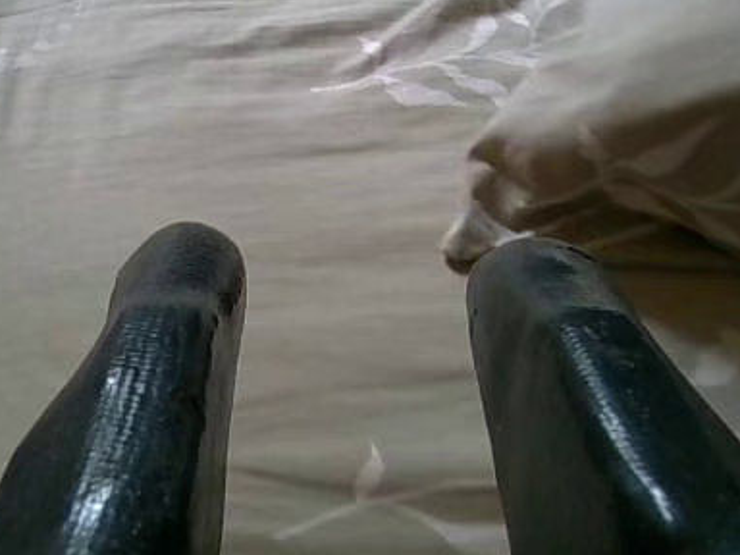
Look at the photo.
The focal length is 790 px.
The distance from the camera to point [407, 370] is 32 cm.
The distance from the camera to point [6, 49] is 41 cm.
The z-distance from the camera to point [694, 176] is 31 cm.
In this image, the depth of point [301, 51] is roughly 42 cm.
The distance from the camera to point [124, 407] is 6 cm.
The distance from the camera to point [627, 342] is 7 cm.
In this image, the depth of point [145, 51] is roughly 42 cm.
